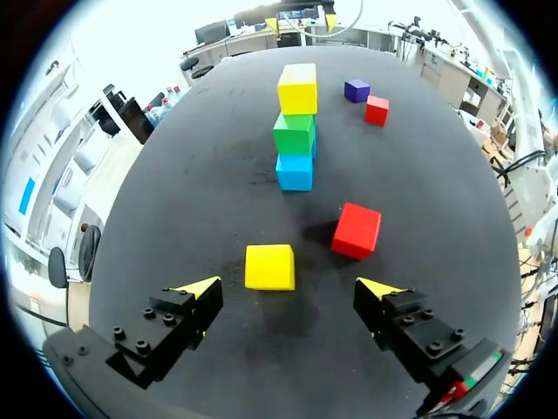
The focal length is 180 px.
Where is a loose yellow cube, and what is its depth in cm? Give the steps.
Pixel: (268, 266)
Endpoints: (269, 244), (269, 290)
Apparent size = 290 - 244 = 46 px
True size ~ 3.1 cm
Depth = focal length * true size / apparent size = 180 * 3.1 / 46 = 12.1 cm
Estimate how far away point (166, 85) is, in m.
1.60
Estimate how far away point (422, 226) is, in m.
0.14
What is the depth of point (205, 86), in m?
0.38
